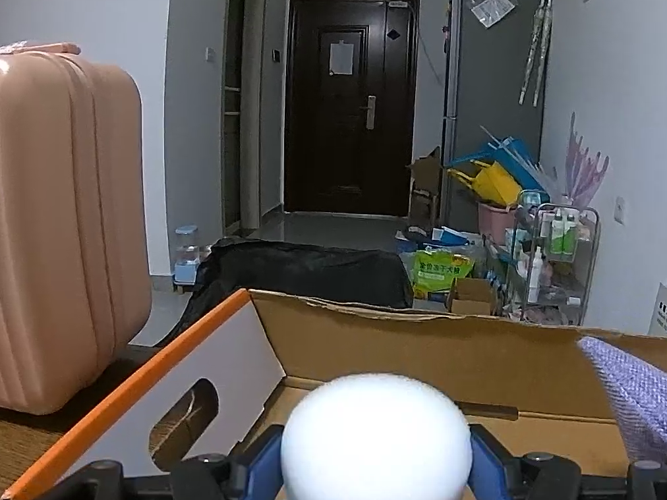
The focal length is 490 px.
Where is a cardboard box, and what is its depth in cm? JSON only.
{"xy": [470, 295], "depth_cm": 198.2}
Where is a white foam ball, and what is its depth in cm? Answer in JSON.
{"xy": [374, 450], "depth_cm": 12.0}
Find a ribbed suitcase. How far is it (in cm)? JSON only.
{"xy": [1, 275], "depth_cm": 22.0}
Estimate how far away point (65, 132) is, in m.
0.228
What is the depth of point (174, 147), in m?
2.382
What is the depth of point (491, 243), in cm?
241.4
